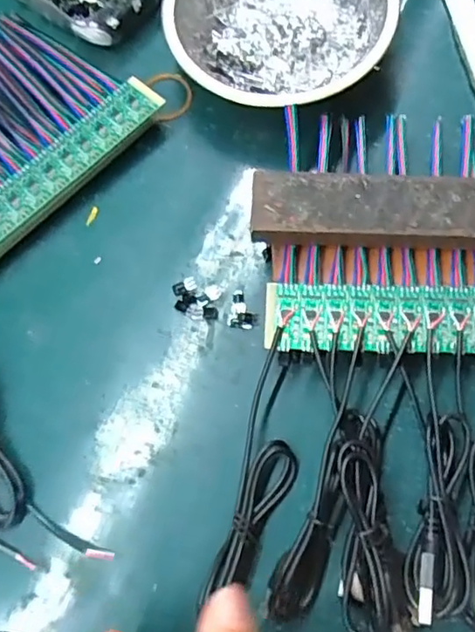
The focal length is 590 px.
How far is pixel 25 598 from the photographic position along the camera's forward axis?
0.295 m

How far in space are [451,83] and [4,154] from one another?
10.29 inches

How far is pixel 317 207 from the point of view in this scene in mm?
279

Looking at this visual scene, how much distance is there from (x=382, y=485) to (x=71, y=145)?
0.805 ft

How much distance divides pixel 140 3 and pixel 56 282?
180mm

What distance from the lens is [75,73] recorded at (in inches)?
14.13

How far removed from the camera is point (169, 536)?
0.957ft

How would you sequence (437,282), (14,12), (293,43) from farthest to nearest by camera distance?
(14,12)
(293,43)
(437,282)

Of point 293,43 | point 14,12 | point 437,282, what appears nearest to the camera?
point 437,282

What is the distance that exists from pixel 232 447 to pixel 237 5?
0.263 meters

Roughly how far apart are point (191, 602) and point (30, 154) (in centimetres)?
24.7

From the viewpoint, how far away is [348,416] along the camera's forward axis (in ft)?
0.940

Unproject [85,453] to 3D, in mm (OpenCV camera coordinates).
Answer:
(-73, 66, 310)

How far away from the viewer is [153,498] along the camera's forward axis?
0.979 ft

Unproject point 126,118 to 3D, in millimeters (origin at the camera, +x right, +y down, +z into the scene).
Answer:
(-61, -112, 335)

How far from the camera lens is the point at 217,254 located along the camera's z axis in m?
0.324

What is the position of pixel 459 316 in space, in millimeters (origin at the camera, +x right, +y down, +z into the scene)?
(109, 0, 280)

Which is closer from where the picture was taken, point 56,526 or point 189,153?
point 56,526

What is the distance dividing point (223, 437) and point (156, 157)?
0.166 meters

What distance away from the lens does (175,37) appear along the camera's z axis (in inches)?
12.56

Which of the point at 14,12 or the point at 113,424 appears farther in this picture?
the point at 14,12

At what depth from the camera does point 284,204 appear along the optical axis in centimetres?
28.0

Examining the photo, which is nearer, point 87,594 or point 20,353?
point 87,594
